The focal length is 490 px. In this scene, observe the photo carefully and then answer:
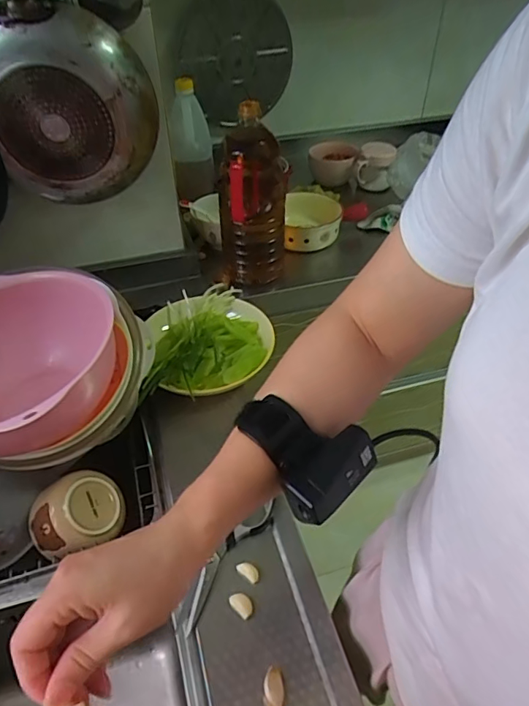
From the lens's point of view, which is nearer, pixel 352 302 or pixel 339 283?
pixel 352 302

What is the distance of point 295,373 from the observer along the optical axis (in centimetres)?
35.6

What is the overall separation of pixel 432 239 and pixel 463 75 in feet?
3.93

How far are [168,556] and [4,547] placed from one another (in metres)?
0.42

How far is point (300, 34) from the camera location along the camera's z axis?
104.0cm

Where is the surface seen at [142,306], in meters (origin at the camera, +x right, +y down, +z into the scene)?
(-0.220, -0.084, 0.882)

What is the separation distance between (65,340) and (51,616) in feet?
1.35

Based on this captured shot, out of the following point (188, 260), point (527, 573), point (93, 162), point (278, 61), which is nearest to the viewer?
point (527, 573)

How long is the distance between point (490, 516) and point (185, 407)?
473 mm

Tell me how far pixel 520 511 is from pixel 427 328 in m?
0.16

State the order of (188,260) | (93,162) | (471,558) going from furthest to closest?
(188,260)
(93,162)
(471,558)

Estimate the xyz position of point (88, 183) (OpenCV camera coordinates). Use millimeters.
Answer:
(-243, -234, 675)

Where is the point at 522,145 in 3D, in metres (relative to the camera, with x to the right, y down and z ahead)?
(0.117, -0.094, 0.224)

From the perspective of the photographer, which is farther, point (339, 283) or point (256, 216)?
point (339, 283)

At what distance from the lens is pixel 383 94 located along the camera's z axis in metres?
1.22

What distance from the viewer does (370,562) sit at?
0.44 meters

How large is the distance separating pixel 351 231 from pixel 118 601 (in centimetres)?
82.6

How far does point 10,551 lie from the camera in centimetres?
60.4

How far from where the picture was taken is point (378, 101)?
122.9 centimetres

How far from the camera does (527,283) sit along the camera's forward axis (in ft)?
0.76

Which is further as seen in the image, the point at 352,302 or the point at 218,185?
the point at 218,185

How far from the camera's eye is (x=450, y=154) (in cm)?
27.5

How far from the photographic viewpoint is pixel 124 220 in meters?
0.78
